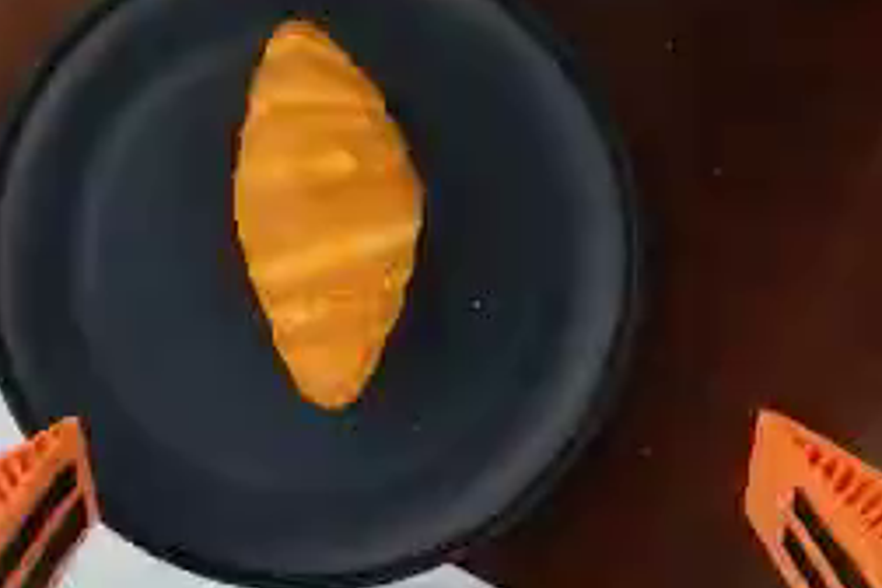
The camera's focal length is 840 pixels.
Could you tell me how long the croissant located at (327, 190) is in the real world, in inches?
Approx. 5.3 inches.
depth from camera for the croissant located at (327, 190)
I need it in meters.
Approx. 0.288 meters.
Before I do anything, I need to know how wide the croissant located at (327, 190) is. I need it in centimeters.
Approx. 6.6 centimeters.
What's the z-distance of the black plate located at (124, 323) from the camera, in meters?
Approx. 0.339 meters.
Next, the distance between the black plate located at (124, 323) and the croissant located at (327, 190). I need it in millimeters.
Approx. 112 millimeters.
